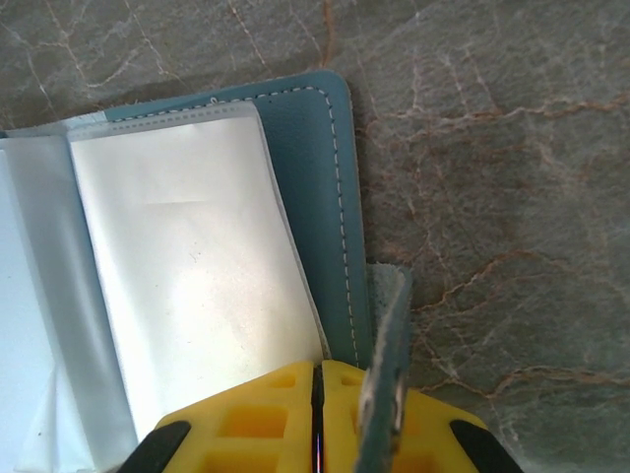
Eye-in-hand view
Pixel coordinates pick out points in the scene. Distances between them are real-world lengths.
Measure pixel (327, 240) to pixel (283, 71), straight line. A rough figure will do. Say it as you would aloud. thirty-eight millimetres
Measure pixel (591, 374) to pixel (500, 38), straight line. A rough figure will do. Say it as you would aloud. sixty-nine millimetres
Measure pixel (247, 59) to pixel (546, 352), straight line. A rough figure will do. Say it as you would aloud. ninety millimetres
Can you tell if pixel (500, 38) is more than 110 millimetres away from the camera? nope
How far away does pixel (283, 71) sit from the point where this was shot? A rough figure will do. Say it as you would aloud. eighty-four millimetres
